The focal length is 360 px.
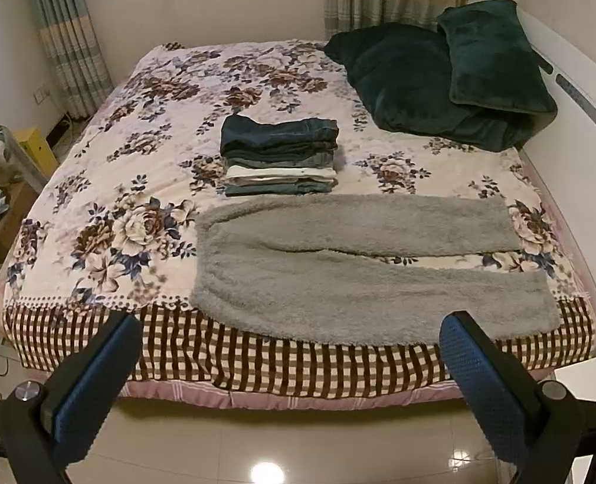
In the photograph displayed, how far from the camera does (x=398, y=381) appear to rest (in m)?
0.742

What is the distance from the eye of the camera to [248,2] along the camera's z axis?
1.829 m

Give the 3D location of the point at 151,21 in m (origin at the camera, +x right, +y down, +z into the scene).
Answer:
(-0.957, -1.409, 1.895)

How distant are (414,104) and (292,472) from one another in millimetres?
1333

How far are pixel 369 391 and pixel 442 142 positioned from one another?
3.081 ft

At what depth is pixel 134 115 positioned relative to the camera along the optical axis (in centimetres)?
140.7

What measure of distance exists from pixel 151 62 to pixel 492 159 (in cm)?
181.8

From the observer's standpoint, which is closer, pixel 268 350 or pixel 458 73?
pixel 268 350

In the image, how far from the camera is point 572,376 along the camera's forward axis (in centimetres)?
70.8

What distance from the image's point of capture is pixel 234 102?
143.2 centimetres

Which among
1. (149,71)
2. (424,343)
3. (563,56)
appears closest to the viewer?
(424,343)

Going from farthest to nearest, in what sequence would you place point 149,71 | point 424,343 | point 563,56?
1. point 149,71
2. point 563,56
3. point 424,343

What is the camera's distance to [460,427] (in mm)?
1060

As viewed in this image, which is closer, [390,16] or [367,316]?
[367,316]

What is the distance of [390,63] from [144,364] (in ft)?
4.426

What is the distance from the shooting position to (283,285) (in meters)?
0.879

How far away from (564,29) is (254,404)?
64.03 inches

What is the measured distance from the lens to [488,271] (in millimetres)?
872

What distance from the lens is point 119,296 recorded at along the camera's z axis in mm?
854

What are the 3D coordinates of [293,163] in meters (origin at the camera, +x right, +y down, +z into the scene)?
(-0.013, -0.228, 1.042)

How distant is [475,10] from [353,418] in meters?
1.732

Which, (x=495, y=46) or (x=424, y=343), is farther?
(x=495, y=46)

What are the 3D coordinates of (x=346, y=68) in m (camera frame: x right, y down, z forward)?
(0.231, -0.814, 1.559)
